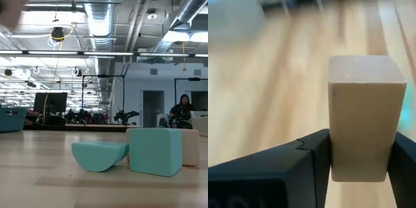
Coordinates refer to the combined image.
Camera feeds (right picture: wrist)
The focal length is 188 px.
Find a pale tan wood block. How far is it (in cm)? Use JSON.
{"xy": [365, 98], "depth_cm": 7.5}
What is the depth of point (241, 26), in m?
0.480
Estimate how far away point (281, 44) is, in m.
0.469
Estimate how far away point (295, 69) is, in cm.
40.0
